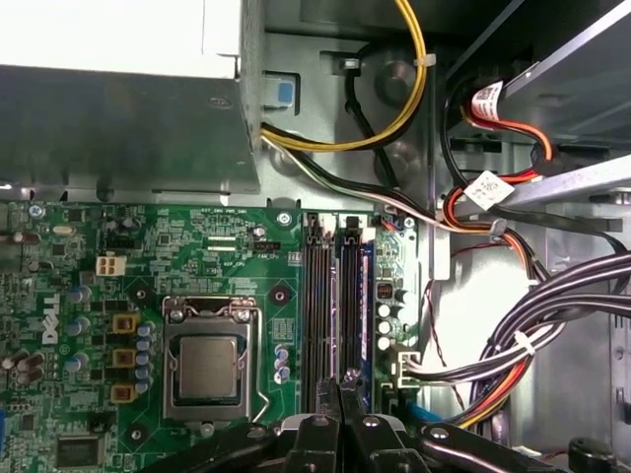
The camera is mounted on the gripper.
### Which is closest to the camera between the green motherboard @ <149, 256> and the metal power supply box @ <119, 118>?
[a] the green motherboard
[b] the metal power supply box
b

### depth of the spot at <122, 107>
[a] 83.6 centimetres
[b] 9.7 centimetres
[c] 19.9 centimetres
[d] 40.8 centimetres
b

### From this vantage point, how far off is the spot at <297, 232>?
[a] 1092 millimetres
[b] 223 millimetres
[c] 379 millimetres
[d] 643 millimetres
b

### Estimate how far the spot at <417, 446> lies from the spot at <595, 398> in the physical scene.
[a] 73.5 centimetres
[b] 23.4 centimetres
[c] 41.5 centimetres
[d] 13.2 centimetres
b

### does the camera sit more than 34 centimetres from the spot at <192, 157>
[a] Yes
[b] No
b

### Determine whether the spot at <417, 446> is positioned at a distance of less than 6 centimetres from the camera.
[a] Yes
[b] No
b

